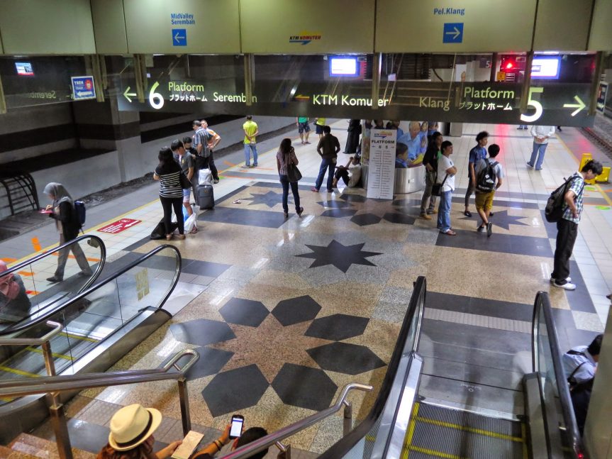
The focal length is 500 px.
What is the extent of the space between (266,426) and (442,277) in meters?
3.93

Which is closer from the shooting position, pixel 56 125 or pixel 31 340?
pixel 31 340

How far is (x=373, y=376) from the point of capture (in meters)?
5.29

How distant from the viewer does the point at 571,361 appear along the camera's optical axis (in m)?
4.05

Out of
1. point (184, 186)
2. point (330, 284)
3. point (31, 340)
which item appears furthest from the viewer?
point (184, 186)

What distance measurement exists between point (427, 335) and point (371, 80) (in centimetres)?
303

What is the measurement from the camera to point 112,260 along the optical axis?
329 inches

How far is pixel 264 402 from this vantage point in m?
4.94

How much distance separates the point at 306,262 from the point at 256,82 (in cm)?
330

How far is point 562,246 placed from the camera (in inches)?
272

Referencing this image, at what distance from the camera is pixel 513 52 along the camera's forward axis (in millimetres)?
4766

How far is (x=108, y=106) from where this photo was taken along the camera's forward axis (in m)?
12.6

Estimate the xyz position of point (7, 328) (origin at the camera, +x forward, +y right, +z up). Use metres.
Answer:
(5.42, -3.21, -1.06)

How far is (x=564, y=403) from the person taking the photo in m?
3.29

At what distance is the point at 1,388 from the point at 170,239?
22.0 feet

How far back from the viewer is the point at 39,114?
12.2 m

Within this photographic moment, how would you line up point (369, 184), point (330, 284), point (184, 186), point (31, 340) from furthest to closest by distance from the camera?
point (369, 184), point (184, 186), point (330, 284), point (31, 340)

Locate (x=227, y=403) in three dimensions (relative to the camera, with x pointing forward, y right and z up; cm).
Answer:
(493, -76, -170)

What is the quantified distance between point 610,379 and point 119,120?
12583 millimetres

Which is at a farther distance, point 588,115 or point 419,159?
point 419,159

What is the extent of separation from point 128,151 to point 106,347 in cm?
889

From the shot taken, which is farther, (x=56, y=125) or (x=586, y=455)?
(x=56, y=125)

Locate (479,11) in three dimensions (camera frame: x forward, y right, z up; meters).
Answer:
(4.63, 1.60, 2.00)
